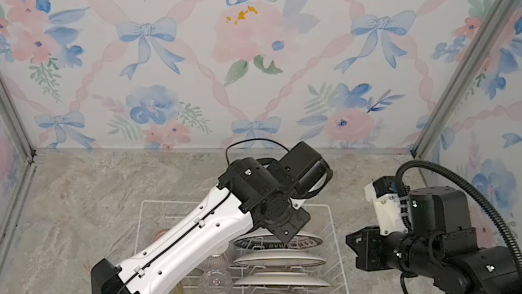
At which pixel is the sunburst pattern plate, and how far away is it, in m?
(280, 260), 0.940 m
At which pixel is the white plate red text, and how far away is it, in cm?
(270, 278), 84.5 cm
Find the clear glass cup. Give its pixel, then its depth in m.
(217, 286), 0.840 m
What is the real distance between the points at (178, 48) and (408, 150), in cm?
77.5
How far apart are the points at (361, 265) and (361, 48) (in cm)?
62.2
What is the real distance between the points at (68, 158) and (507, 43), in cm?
114.6
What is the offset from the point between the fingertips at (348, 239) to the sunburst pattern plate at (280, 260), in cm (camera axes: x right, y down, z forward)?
-8.4, 7.1, 20.0
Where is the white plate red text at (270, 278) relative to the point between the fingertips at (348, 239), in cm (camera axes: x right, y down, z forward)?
-12.3, 9.3, 10.6
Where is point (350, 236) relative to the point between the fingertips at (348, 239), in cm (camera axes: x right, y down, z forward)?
0.0, -0.7, -1.4
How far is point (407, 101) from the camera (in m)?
1.131
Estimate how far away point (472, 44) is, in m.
0.991
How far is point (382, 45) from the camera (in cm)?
100.7
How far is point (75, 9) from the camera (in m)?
0.939
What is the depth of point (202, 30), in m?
0.976
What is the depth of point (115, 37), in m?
0.989
